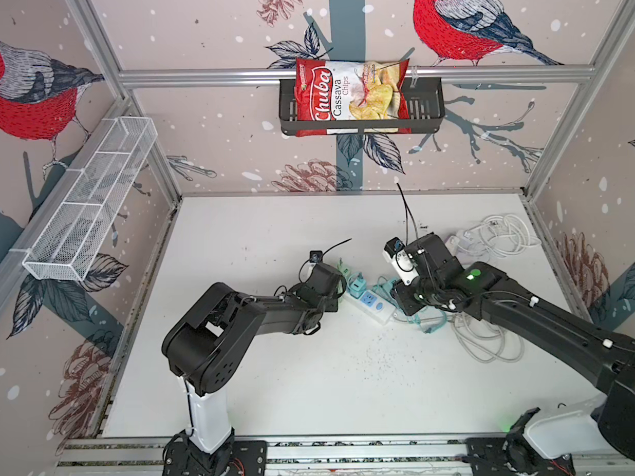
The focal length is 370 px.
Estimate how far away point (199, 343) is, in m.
0.500
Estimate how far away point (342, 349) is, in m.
0.898
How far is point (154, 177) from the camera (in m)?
1.187
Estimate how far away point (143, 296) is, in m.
1.060
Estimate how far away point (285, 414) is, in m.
0.810
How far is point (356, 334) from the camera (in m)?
0.931
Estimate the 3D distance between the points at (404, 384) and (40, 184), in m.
0.867
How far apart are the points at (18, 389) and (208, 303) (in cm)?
44.1
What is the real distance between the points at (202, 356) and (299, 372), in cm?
42.6
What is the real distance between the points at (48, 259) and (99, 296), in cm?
23.2
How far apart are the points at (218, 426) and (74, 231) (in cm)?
47.0
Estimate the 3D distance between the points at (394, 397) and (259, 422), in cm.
30.1
